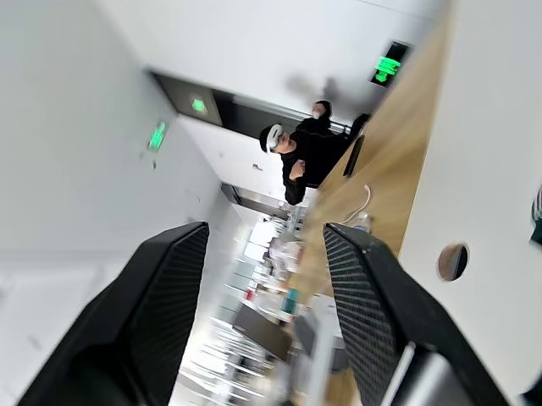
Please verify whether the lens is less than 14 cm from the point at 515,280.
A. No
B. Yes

A

